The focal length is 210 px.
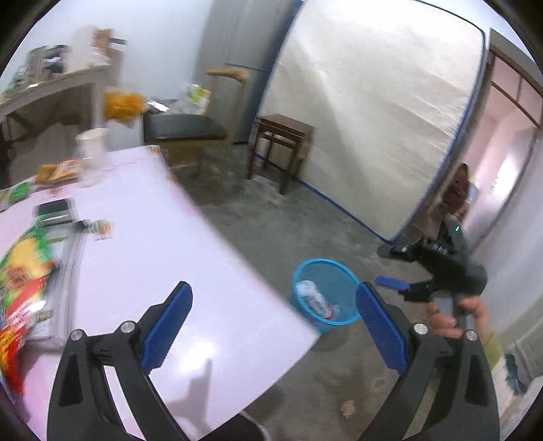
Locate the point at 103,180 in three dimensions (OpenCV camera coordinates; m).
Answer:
(-0.342, -0.098, 0.314)

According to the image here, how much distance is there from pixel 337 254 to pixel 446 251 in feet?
2.852

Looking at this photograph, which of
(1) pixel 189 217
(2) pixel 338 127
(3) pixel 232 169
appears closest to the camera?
(1) pixel 189 217

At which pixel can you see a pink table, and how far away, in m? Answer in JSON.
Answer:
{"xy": [162, 237], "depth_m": 0.262}

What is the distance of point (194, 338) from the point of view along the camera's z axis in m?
0.177

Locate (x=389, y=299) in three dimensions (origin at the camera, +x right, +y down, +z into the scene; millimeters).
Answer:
(605, 363, 900)

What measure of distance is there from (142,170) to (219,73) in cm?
80.9

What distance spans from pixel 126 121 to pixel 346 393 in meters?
1.945

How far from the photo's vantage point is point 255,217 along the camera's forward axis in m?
1.093

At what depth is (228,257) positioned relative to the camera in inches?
10.60

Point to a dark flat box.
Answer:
(54,211)

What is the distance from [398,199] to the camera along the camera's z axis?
1125 millimetres

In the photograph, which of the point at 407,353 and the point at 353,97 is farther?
the point at 353,97

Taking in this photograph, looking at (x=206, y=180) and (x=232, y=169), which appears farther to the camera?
(x=232, y=169)

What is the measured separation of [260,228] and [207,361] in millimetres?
888

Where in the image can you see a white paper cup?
[89,149]

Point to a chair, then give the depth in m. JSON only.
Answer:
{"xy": [190, 132], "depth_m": 0.756}

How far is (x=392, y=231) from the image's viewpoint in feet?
4.003

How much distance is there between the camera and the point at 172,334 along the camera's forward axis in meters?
0.079

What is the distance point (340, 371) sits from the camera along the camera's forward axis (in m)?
0.582

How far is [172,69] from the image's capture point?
1.336 m

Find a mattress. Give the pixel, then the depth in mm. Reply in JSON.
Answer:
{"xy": [373, 112], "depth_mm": 1022}

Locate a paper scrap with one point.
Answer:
(348,407)
